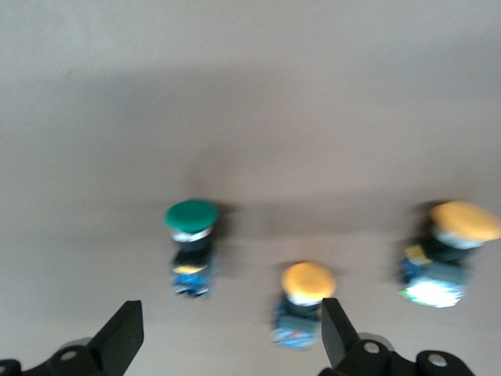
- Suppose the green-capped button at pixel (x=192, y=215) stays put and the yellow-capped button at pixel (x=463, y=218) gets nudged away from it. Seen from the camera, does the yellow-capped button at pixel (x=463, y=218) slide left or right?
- Right.
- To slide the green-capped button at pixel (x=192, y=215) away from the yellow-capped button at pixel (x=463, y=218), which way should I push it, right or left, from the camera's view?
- Left.
